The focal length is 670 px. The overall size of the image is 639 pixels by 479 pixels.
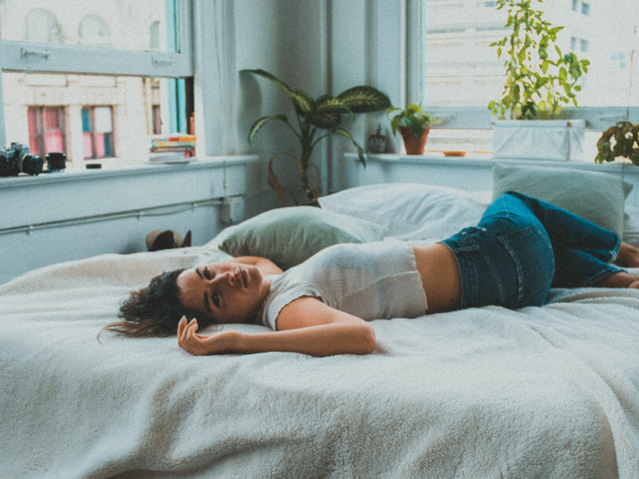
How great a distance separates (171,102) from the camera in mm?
3481

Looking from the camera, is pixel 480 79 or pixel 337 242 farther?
pixel 480 79

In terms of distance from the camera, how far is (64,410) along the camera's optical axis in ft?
5.16

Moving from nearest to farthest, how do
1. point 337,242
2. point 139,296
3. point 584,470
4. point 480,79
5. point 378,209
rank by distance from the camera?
1. point 584,470
2. point 139,296
3. point 337,242
4. point 378,209
5. point 480,79

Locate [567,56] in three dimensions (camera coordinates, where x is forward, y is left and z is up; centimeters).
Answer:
(305, -113, 83)

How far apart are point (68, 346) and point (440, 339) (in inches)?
35.3

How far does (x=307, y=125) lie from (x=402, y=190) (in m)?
0.96

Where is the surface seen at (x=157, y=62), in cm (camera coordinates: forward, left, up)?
(327, 78, 85)

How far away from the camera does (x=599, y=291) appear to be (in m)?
1.95

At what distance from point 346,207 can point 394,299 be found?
1197mm

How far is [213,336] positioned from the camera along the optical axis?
1519 mm

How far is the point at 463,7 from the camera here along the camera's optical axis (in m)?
3.51

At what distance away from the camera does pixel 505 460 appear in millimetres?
1126

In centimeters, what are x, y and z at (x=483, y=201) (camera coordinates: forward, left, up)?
(273, -67, 15)

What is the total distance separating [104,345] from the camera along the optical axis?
163cm

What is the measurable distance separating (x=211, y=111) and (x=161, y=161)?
19.3 inches

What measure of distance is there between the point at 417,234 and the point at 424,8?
1.59 meters

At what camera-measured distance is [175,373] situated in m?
1.44

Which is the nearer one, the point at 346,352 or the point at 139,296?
the point at 346,352

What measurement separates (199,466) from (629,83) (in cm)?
263

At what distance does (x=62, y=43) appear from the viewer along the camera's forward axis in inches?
113

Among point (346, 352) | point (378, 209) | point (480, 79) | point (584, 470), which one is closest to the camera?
point (584, 470)

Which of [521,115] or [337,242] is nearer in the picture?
[337,242]
